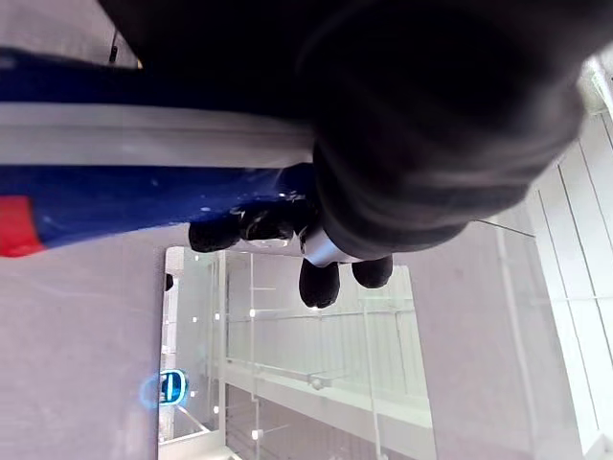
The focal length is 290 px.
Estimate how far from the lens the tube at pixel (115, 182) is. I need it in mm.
70 mm

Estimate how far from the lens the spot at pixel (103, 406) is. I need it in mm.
331 mm

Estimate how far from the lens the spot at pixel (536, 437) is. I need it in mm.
774 mm

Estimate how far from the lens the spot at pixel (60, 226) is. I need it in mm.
70 mm

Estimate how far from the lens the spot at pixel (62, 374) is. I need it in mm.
315 mm

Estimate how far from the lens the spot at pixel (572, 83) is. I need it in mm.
50 mm

